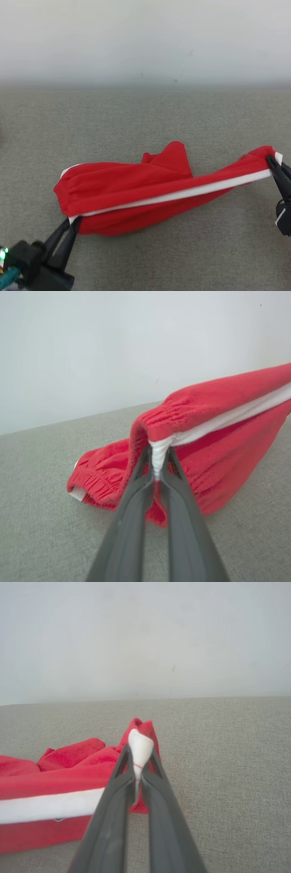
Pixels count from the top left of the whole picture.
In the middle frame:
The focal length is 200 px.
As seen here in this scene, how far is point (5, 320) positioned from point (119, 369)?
268mm

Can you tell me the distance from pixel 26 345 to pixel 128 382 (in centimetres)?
25.6

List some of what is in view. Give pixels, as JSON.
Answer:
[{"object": "garment", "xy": [219, 408]}]

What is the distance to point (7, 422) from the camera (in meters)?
0.501

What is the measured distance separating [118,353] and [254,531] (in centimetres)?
49.1

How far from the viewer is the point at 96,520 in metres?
0.194

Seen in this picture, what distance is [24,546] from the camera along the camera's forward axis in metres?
0.179

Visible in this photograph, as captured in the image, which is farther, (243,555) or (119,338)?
(119,338)

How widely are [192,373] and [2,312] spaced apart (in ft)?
1.671

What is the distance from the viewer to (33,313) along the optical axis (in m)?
0.421

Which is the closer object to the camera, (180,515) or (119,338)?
(180,515)

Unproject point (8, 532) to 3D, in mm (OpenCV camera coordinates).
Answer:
(-131, 91, 190)

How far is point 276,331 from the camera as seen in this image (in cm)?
66.6

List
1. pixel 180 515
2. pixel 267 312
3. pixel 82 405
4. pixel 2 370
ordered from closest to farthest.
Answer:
pixel 180 515 → pixel 2 370 → pixel 82 405 → pixel 267 312

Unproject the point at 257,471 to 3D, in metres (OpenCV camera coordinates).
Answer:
(0.135, 0.043, 0.235)

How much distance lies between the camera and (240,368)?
26.94 inches

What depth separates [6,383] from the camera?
0.463 m

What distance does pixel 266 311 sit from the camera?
0.616 m
